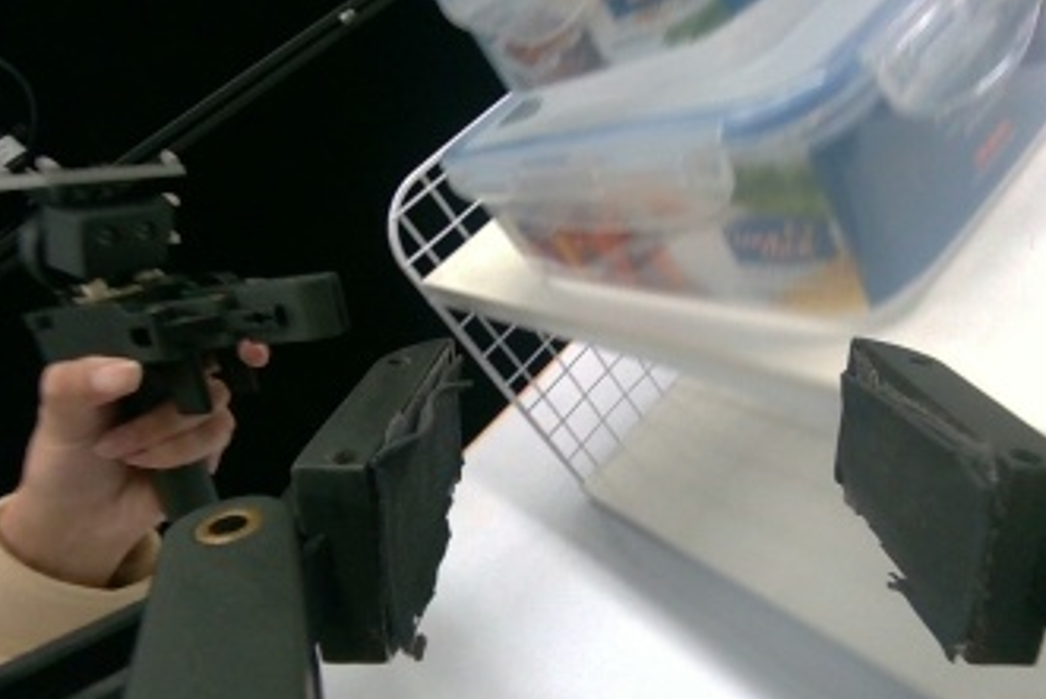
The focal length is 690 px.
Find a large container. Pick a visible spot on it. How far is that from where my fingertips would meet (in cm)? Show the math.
Where the fingertips would meet: at (646, 403), depth ~ 11.2 cm
Large container: at (763, 169), depth ~ 14.8 cm
Forward = object depth - fingertip depth = 14.8 - 11.2 = 3.6 cm
Right of the fingertips ~ 2.8 cm
Down from the fingertips ~ -4.8 cm
Total distance = sqrt(forward**2 + right**2 + down**2) = sqrt(3.6**2 + 2.8**2 + (-4.8)**2) = 6.6 cm
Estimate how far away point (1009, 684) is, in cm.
26.4
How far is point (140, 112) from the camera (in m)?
0.970
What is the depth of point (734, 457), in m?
0.431
